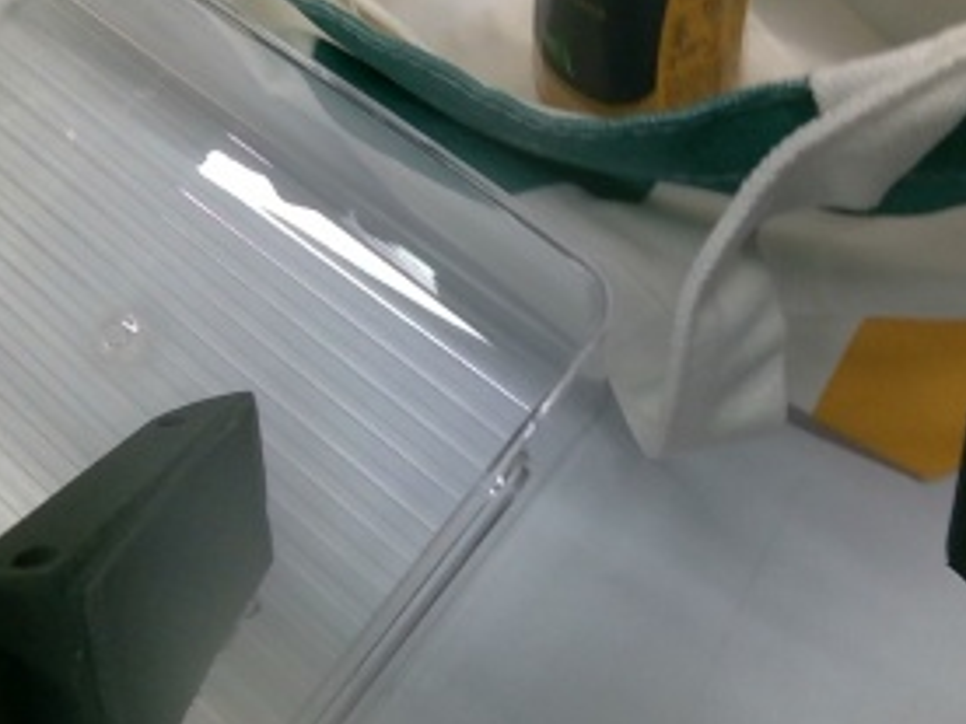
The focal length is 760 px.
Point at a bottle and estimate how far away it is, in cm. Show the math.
Position in the image: (638, 15)
Endpoints: (537, 34), (740, 34)
Apparent size = 740 − 537 = 203 px
Physical size ≈ 4.9 cm
Distance from the camera = focal length × physical size ÷ apparent size = 760 × 4.9 ÷ 203 = 18.3 cm
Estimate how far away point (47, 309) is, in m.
0.229
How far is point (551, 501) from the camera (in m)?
0.204
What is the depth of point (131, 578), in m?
0.065
